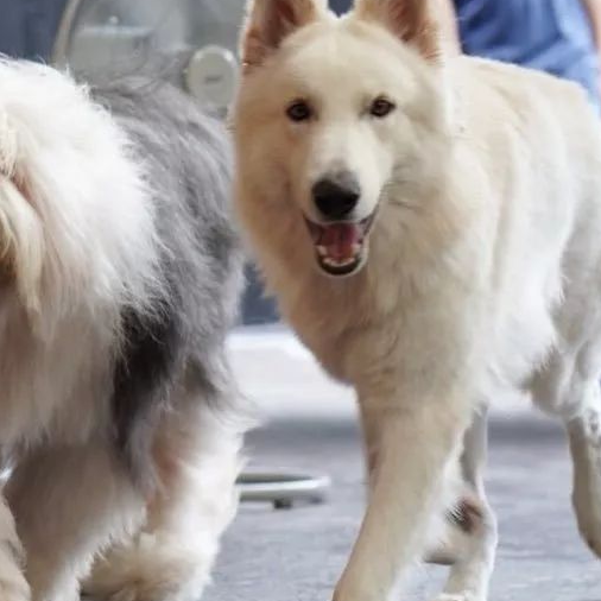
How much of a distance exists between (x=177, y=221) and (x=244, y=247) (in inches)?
5.5

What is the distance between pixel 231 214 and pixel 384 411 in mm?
746

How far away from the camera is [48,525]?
3.67 m

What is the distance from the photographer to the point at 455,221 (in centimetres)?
325

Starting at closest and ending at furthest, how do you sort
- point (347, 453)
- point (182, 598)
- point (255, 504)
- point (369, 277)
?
point (369, 277) < point (182, 598) < point (255, 504) < point (347, 453)

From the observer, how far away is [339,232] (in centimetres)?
318

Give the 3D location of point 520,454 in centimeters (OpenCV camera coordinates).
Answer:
(72, 50, 666)

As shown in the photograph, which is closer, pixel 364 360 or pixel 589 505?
pixel 364 360

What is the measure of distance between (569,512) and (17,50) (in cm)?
501

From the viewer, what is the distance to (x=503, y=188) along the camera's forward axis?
3.46 meters

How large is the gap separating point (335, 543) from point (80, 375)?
147 centimetres

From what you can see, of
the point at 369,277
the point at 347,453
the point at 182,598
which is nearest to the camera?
the point at 369,277

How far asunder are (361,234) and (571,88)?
3.26 feet

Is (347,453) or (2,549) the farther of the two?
(347,453)

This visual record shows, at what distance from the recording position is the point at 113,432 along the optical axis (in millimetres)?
3645

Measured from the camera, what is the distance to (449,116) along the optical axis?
326 centimetres

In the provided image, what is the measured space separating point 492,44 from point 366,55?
375 centimetres

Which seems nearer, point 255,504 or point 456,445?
point 456,445

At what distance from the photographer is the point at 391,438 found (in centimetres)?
322

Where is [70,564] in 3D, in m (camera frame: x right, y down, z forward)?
(-0.42, 0.48, 3.71)

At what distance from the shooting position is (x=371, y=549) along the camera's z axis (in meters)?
3.12

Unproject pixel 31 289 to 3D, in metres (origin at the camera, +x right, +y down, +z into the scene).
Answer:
(-0.44, -0.02, 3.32)

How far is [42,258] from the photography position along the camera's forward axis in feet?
10.9
